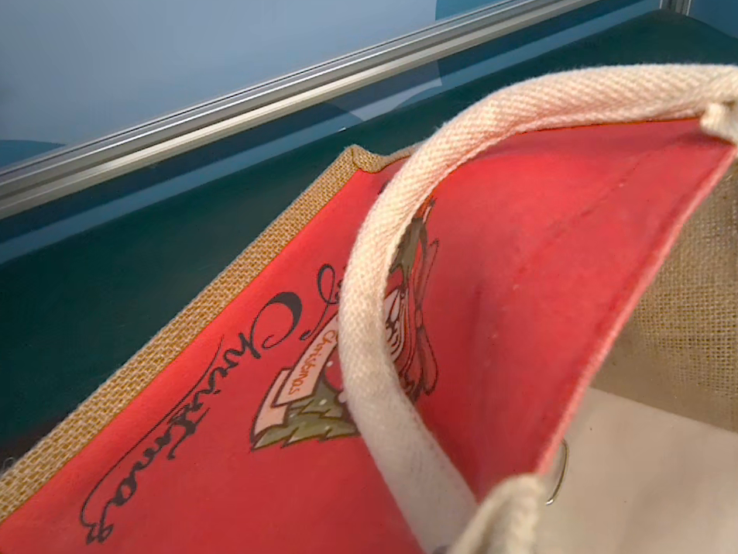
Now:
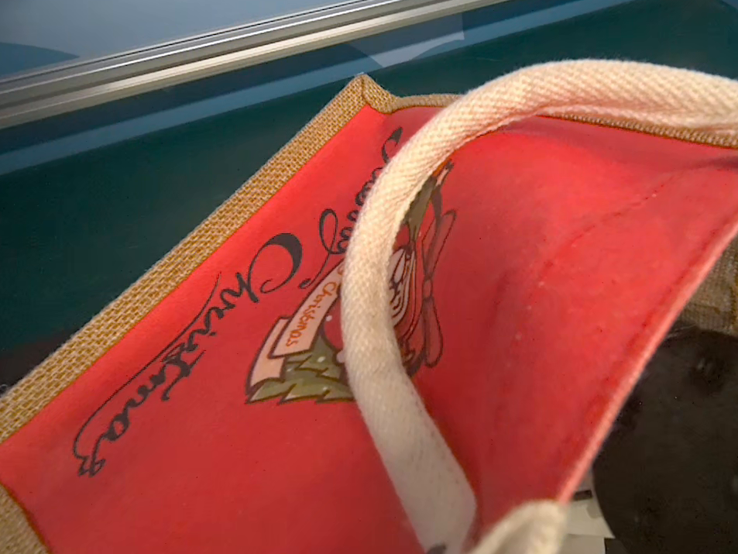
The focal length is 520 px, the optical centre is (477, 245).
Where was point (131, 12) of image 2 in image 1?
[111, 96]
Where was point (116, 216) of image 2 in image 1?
[105, 297]
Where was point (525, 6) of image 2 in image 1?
[500, 46]
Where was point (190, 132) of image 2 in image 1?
[176, 204]
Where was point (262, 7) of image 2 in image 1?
[239, 77]
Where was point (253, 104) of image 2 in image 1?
[238, 171]
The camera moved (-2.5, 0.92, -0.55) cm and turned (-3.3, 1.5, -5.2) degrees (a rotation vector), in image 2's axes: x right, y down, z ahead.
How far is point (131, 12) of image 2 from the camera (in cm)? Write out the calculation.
In image 1: (111, 96)
Lens distortion: small, but non-square pixels can throw off triangulation
Estimated depth ≈ 47.3 cm
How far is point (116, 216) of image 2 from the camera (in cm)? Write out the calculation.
In image 1: (105, 297)
Lens distortion: small
Without the rotation = (105, 297) rotated by (3.3, -1.5, 5.2) degrees = (83, 233)
Parallax in x = 83 - 116 = -33 px
Pixels from centre = 83 - 477 = -394 px
Depth = (focal length · move right - pixels from centre · move ahead) / parallax = (520 · (-2.5) - (-394) · (-0.55)) / (-33) = (-1300 - 216.7) / (-33) = -1516.7 / (-33) = 46.0 cm
